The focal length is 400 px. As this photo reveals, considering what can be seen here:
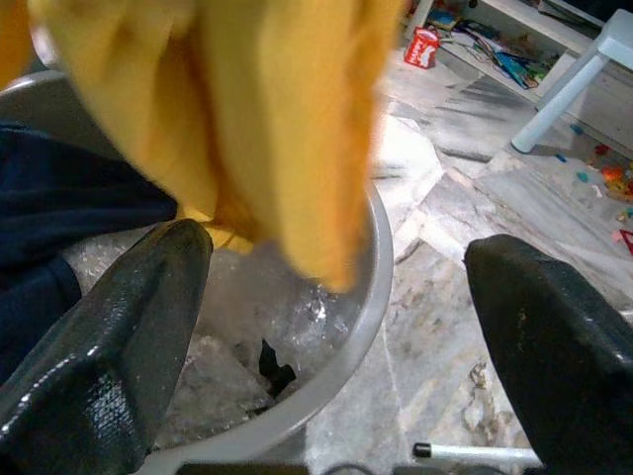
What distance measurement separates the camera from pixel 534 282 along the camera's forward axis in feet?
0.240

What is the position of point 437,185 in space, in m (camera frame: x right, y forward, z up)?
(0.411, 1.339, 0.162)

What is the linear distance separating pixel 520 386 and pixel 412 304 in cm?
98.2

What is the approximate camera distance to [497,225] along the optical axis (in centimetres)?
129.9

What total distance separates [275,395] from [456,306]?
0.909 meters

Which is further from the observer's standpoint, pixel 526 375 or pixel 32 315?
pixel 32 315

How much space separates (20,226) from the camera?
0.672 ft

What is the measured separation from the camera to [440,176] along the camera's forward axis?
1373 millimetres

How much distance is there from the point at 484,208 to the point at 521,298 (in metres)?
1.362

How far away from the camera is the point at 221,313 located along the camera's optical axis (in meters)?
0.253

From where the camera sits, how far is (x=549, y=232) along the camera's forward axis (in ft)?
4.412

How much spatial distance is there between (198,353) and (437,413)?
80.0 centimetres

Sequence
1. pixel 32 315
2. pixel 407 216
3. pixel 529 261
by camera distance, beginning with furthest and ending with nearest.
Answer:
pixel 407 216 > pixel 32 315 > pixel 529 261

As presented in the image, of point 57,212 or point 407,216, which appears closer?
point 57,212

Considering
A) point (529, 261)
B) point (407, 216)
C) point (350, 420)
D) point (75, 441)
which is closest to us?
point (75, 441)

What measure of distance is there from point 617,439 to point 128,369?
0.240 ft

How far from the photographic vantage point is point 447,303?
105.7 centimetres

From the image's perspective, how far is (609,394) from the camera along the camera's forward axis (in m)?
0.058

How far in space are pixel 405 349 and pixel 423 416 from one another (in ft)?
0.479

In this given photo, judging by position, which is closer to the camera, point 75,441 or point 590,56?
point 75,441

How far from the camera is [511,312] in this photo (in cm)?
8.0

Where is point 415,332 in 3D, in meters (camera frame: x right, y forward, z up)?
(0.248, 0.980, -0.237)

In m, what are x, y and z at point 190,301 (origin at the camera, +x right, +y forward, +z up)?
(-0.028, 0.091, -0.015)
